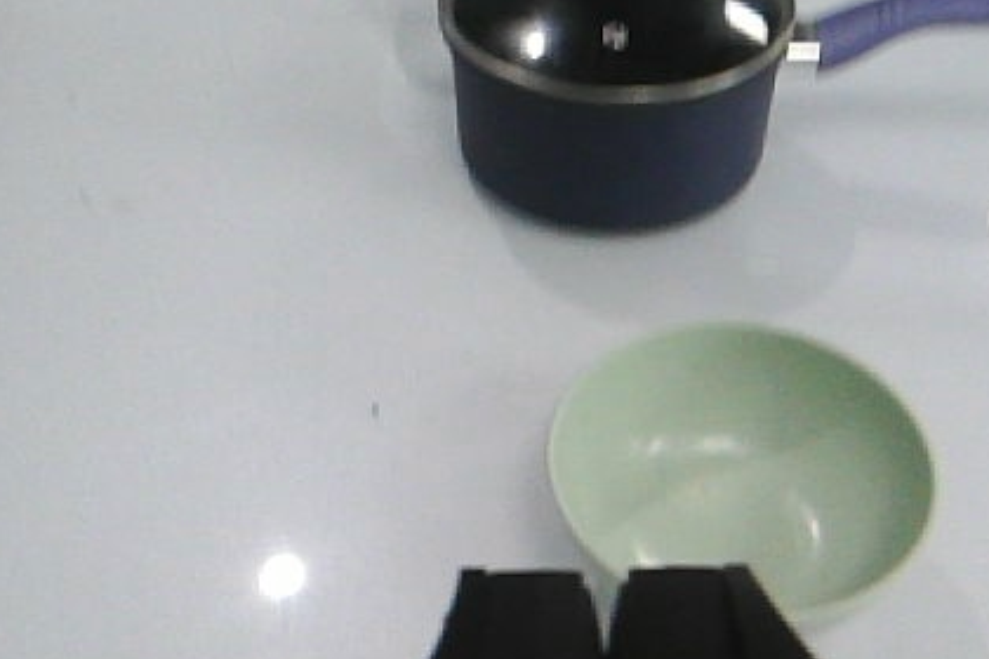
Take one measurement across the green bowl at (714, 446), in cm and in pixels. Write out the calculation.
Actual span ≈ 13.5 cm
Edge pixels: (553, 420), (929, 509)
Span in the image = √((929 − 553)² + (509 − 420)²) = 386 px
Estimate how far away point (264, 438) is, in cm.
47.8
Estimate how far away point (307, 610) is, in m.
0.42
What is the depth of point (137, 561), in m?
0.43
